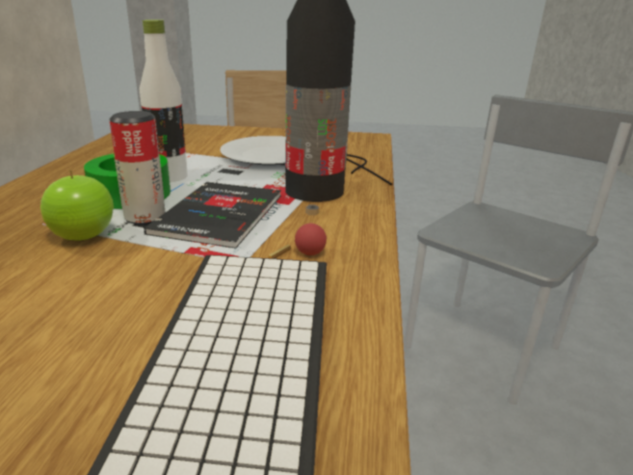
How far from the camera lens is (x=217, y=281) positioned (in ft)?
1.50

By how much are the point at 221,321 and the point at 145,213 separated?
0.25m

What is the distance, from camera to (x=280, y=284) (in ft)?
1.49

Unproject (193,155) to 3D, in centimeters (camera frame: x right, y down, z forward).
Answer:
(-22.7, -15.1, 87.0)

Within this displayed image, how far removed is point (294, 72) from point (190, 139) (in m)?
0.42

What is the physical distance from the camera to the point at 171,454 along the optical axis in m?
0.28

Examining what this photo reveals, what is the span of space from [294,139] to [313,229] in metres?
0.18

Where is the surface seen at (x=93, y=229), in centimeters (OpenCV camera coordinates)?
(-25.5, -0.9, 53.3)

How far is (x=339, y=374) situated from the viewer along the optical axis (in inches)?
14.69

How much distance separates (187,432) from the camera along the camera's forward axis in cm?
29.6

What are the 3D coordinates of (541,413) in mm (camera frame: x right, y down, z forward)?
(688, 541, 1549)

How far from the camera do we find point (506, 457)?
1394mm

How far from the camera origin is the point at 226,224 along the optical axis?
0.58 m

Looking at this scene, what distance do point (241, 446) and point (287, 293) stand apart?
0.563 feet

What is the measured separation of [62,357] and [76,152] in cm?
61.4

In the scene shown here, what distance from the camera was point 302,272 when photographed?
47.6 centimetres

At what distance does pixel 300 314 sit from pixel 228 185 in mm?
348

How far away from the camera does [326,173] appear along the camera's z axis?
668mm
